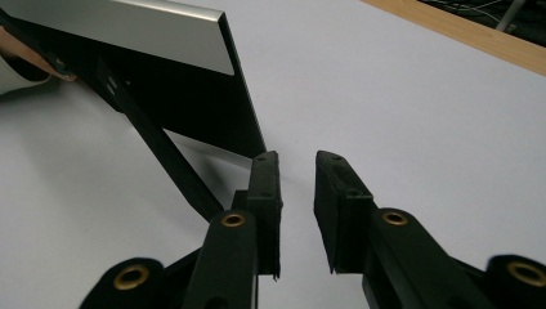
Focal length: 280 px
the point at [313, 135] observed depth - 27 cm
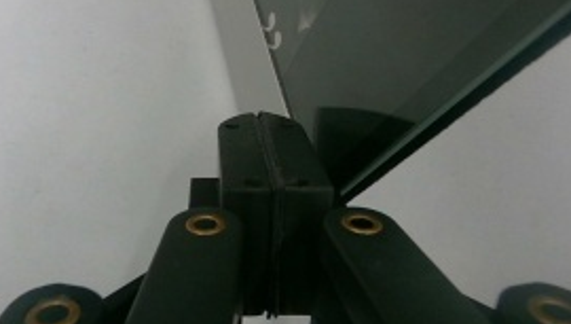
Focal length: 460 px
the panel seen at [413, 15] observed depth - 7 cm
